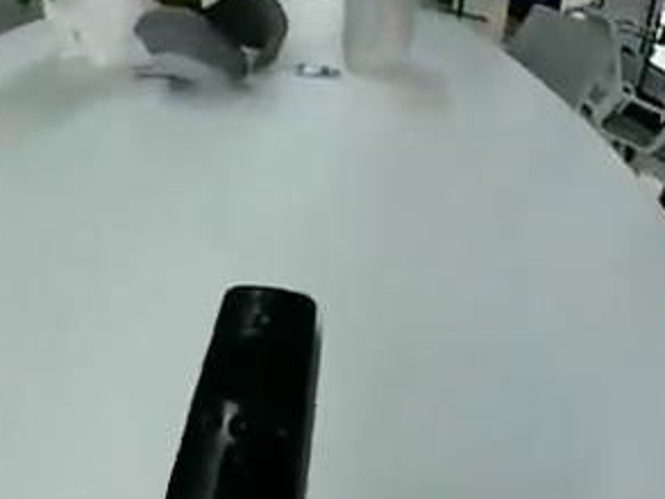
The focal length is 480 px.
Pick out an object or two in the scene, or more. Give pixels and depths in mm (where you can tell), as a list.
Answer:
- clear cup [382, 10]
- white table [548, 354]: 208 mm
- long black remote control [234, 497]: 118 mm

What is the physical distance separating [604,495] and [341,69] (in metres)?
0.490

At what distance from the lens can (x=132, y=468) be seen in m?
0.132

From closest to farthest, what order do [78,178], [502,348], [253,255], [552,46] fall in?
[502,348] < [253,255] < [78,178] < [552,46]

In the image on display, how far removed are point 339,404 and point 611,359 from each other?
153 millimetres

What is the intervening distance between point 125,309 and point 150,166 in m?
0.135

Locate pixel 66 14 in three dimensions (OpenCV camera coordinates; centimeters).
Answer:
(-28.7, -30.9, 47.2)

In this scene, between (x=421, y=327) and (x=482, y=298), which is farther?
(x=482, y=298)

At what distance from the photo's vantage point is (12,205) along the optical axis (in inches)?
9.79

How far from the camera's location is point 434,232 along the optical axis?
0.889ft

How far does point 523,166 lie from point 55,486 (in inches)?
15.53

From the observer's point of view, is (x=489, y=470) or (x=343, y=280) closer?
(x=489, y=470)

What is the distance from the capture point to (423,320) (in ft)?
0.689

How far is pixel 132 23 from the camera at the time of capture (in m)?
0.459

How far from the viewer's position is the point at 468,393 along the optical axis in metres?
0.181

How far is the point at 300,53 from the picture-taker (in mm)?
580

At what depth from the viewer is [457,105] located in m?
0.489

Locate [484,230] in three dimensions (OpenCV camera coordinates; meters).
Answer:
(0.093, -0.015, 0.284)
